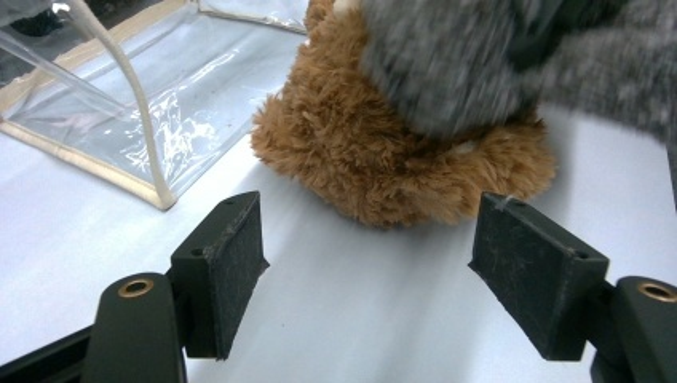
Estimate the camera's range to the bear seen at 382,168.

6.4 inches

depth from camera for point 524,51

4.5 inches

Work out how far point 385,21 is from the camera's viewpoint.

4.5 inches

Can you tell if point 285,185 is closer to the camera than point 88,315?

no

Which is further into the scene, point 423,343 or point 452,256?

point 452,256

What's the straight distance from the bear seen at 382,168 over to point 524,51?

2.8 inches

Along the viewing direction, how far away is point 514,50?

4.5 inches

